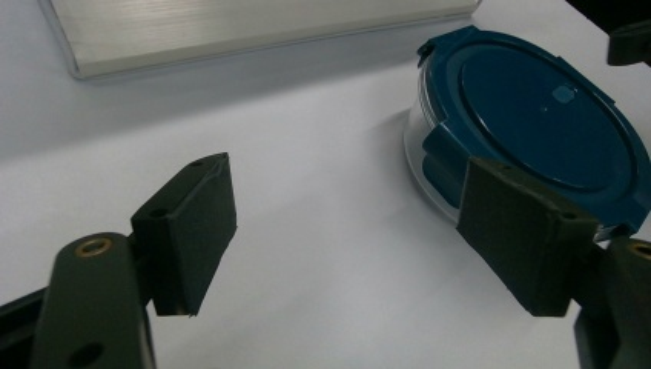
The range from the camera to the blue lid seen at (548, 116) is 193 millimetres.
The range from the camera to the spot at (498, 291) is 211 millimetres.
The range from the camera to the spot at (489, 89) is 189 millimetres.
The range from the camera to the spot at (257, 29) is 253 millimetres.
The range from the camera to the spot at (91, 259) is 66 millimetres.
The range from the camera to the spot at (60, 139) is 182 millimetres.
